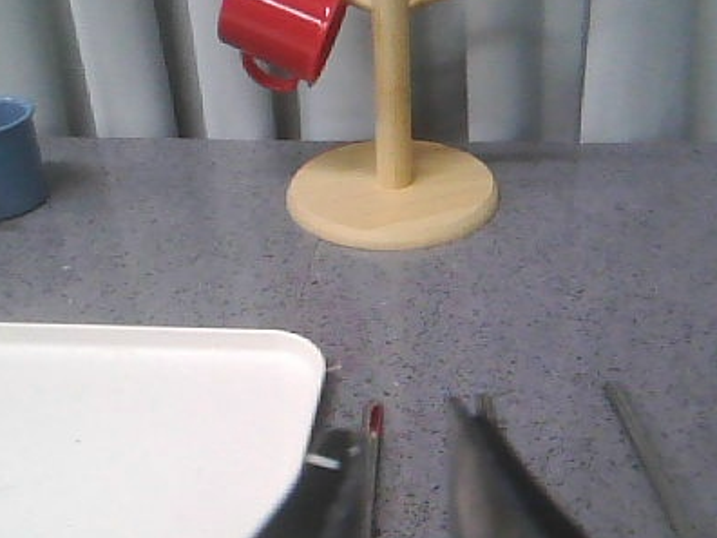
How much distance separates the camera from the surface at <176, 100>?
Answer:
The camera is 74 cm from the surface at <176, 100>.
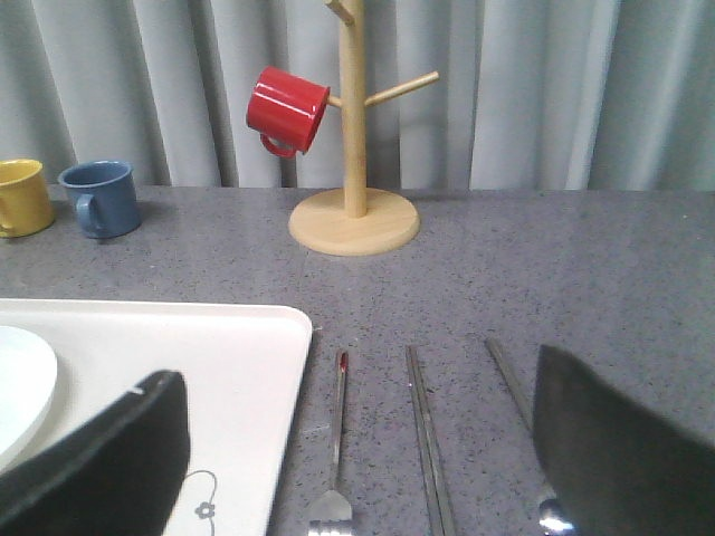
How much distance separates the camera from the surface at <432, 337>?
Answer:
The camera is 46 cm from the surface at <432, 337>.
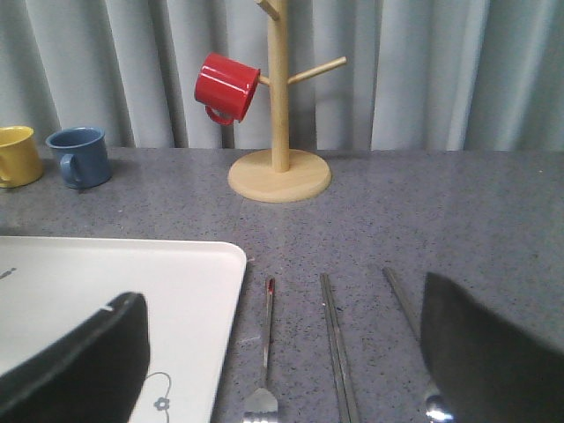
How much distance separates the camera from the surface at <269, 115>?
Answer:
The camera is 69 cm from the surface at <269, 115>.
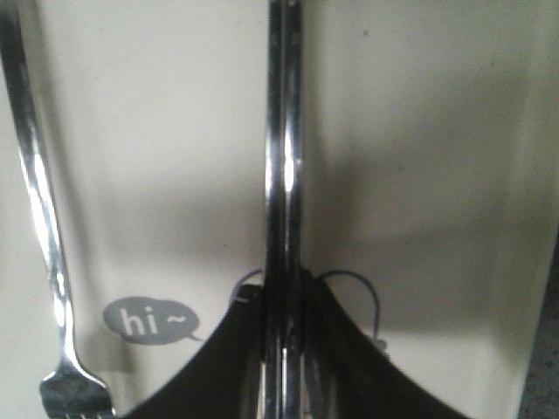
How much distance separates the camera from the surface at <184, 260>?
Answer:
The camera is 14 cm from the surface at <184, 260>.
